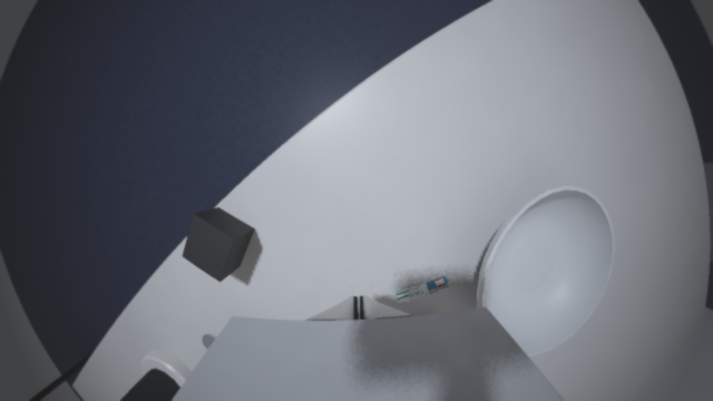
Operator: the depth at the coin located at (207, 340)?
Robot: It's about 0.231 metres away.
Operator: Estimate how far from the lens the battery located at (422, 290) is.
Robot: Approximately 0.207 metres.
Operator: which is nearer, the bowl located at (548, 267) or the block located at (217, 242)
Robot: The block is closer to the camera.
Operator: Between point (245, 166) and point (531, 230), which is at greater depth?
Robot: The farther one is point (245, 166).
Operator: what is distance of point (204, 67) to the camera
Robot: Point (204, 67) sits about 0.970 metres away.
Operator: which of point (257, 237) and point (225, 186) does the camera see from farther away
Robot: My answer is point (225, 186).
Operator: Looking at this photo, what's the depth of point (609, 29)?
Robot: I'd estimate 0.176 metres.
